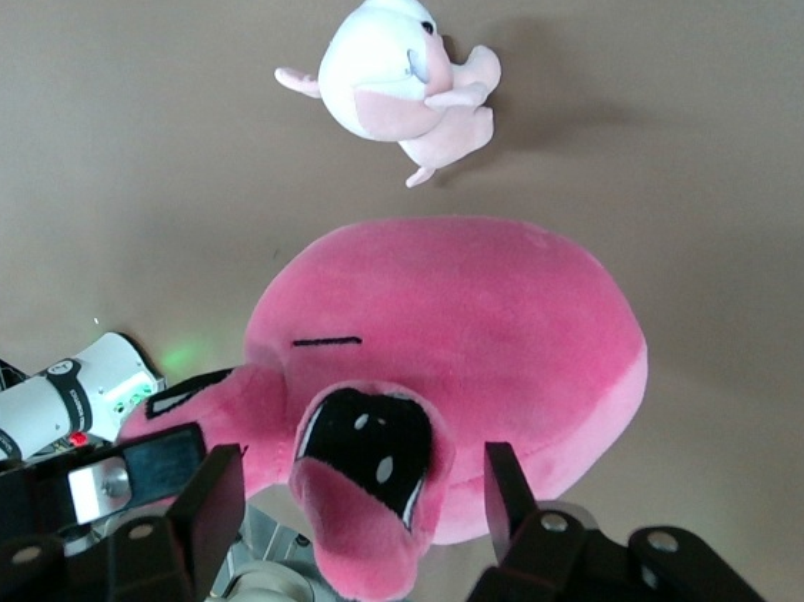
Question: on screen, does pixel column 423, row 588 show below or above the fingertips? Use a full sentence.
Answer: In the photo, pixel column 423, row 588 is below the fingertips.

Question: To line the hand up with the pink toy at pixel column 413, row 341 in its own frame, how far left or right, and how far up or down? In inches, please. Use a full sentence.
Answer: It's 0.7 inches right and 0.9 inches up.

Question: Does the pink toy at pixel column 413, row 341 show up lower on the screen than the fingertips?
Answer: No.

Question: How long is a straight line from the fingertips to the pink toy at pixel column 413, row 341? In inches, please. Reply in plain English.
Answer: Distance from the fingertips to the pink toy at pixel column 413, row 341: 2.3 inches.

